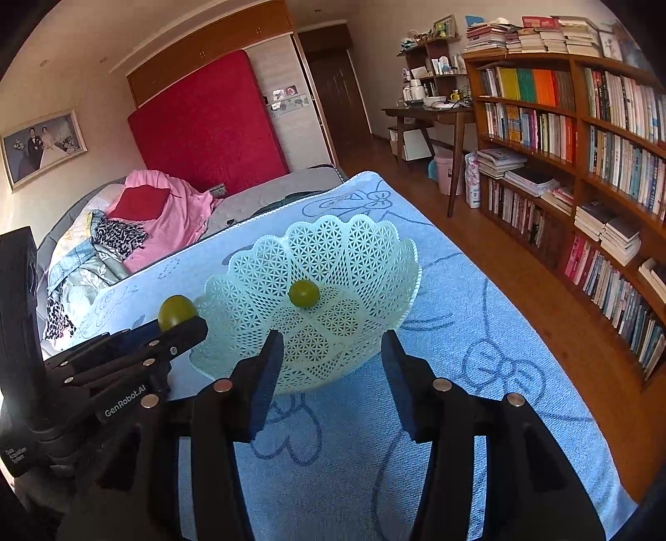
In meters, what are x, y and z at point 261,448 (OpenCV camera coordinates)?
(-0.052, 0.134, 0.158)

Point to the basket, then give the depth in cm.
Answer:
[358, 250], 26.9 cm

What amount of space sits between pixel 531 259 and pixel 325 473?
1.50 meters

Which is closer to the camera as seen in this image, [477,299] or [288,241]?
[477,299]

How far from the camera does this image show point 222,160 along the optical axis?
2629 millimetres

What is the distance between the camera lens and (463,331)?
7.49 inches

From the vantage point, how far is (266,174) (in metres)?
2.81

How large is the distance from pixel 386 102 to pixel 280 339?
13.454 feet

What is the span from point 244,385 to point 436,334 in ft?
0.55

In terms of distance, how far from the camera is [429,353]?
0.19 meters

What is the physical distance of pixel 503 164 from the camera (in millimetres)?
1150

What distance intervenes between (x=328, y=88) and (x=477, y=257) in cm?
471.0

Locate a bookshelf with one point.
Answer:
(583, 158)

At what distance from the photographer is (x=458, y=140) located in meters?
1.30

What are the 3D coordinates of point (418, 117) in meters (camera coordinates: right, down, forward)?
(0.648, -1.148, 1.550)

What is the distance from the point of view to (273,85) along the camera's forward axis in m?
2.50

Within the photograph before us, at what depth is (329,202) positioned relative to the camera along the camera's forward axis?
46.5 centimetres

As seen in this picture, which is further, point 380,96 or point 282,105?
point 380,96

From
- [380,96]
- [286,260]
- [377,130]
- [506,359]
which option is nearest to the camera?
[506,359]
